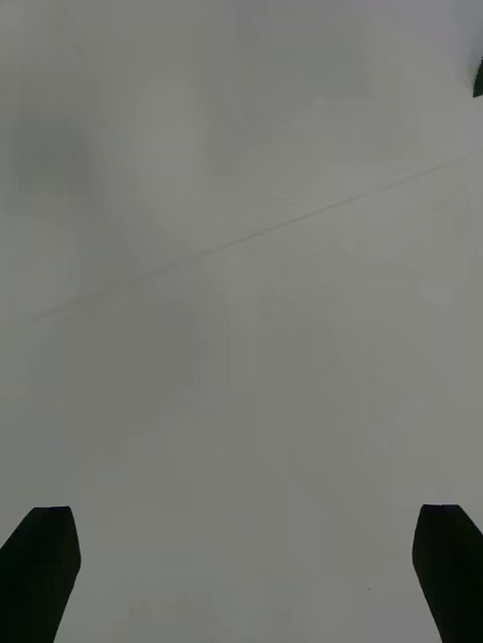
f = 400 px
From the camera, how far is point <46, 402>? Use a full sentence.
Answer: Point <46, 402> sits 358 millimeters from the camera.
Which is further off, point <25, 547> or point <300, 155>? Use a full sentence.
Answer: In terms of distance to the camera, between point <25, 547> and point <300, 155> the larger belongs to point <300, 155>.
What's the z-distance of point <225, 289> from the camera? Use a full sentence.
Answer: Looking through the camera, point <225, 289> is about 336 millimeters away.
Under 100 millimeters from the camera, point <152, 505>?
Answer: no
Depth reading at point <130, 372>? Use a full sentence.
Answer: Measured from the camera, point <130, 372> is 342 millimeters away.
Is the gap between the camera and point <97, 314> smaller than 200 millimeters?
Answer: no
